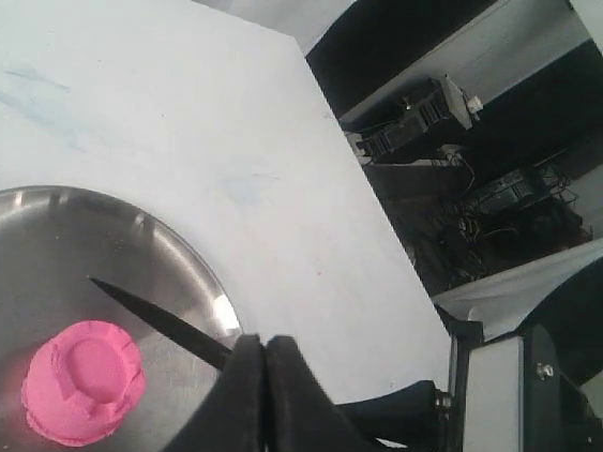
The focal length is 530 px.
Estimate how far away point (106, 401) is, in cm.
31.7
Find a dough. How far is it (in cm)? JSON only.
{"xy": [85, 380], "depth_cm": 31.4}
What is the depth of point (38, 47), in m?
0.471
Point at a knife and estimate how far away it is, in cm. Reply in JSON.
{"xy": [154, 316], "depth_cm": 39.9}
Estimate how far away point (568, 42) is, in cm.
274.4
